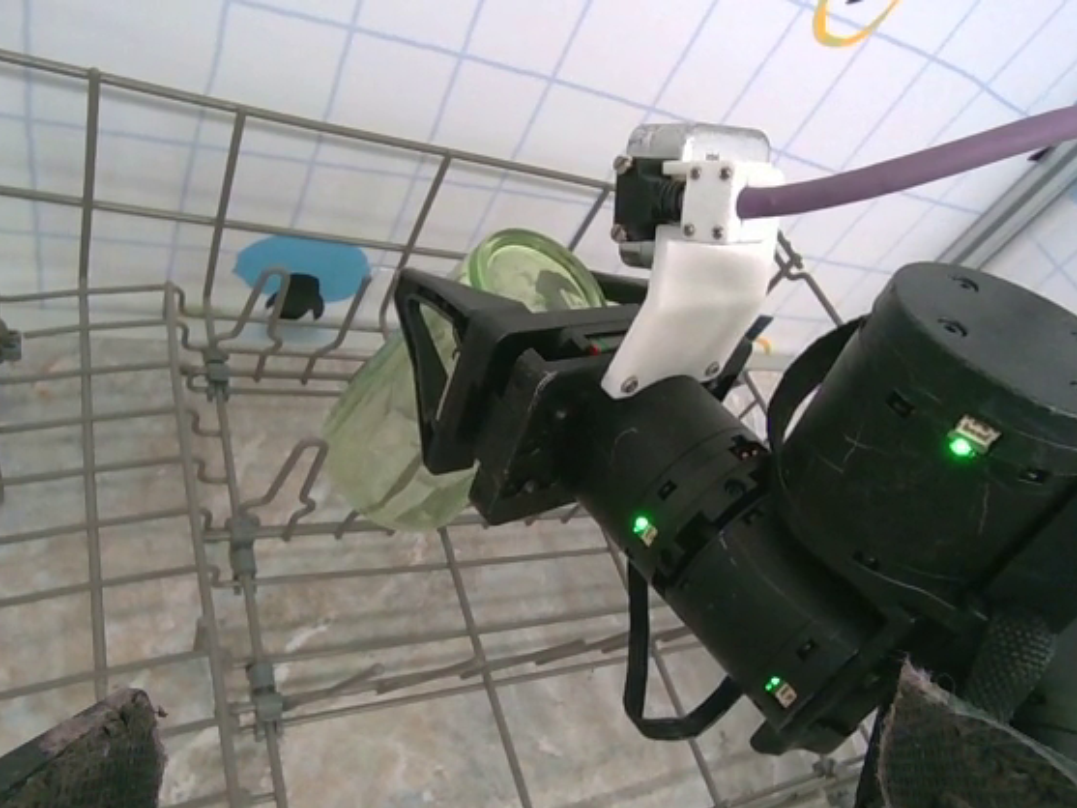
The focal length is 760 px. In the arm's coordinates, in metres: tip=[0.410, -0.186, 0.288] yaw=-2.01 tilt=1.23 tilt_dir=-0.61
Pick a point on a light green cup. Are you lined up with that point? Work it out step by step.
Light green cup: pixel (372, 455)
Spot straight below the gripper: below the picture
Gap right in the picture ≈ 0.005 m
Gap up in the picture ≈ 0.173 m
Picture right, in the arm's axes = (cos(yaw), sin(yaw)) = (cos(-2.01), sin(-2.01)) = (-0.425, -0.905)
Picture up, in the arm's axes = (-sin(yaw), cos(yaw)) = (0.905, -0.425)
Move = gap right * picture right + gap up * picture up = 0.005 * (-0.425, -0.905) + 0.173 * (0.905, -0.425) = (0.154, -0.078) m
Goal = tip + move = (0.410, -0.186) + (0.154, -0.078) = (0.564, -0.264) m
Distance to move = sqrt(0.154^2 + (-0.078)^2) = 0.173 m
Lined up (within 0.02 m)? 0.173 >= 0.02, so no
